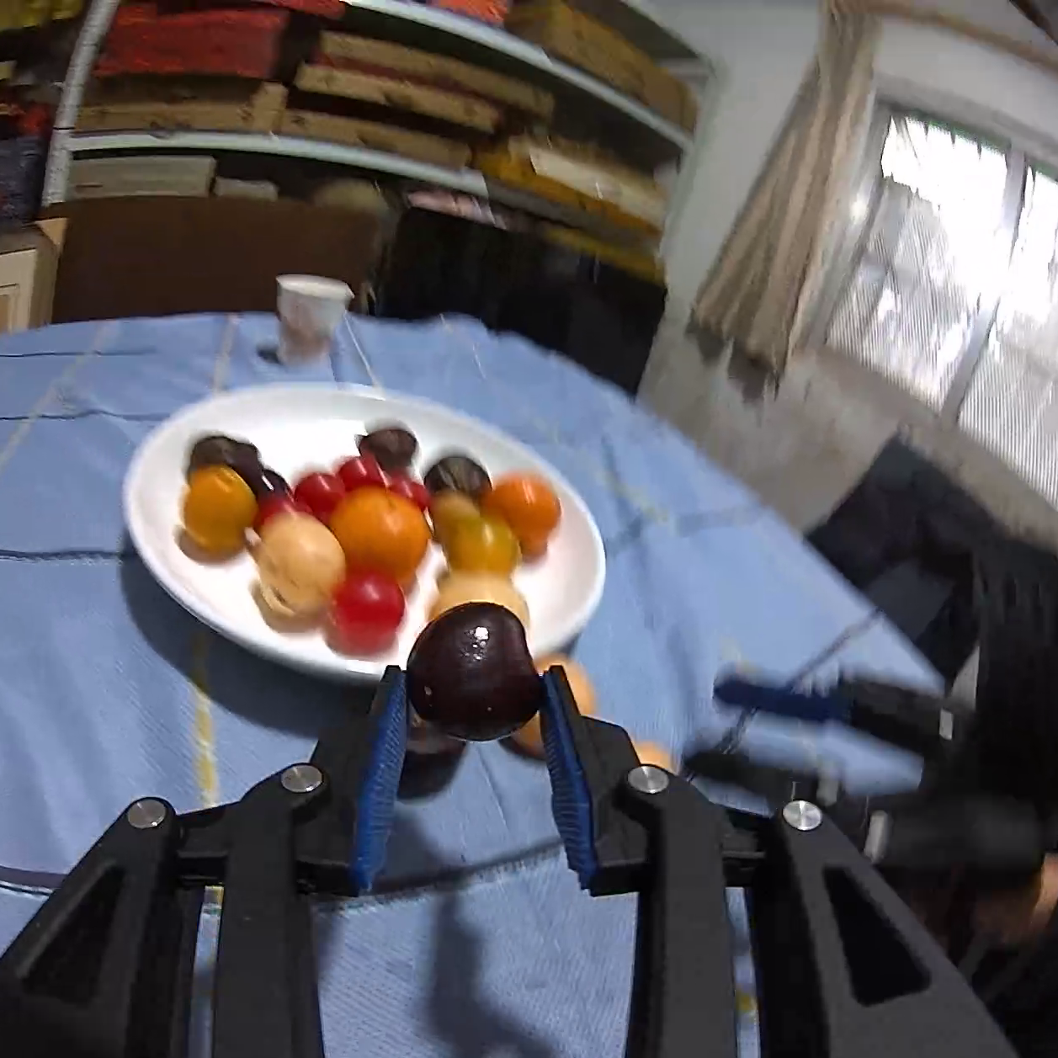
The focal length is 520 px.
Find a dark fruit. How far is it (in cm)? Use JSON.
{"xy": [472, 682], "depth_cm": 11.0}
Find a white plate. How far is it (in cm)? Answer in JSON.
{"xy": [304, 427], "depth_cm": 32.9}
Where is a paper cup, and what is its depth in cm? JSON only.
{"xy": [313, 305], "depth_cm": 42.7}
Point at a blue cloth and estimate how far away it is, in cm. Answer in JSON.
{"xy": [61, 708], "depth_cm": 14.4}
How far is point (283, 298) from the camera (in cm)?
42.6
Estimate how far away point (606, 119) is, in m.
1.278
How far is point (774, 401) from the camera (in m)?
1.367
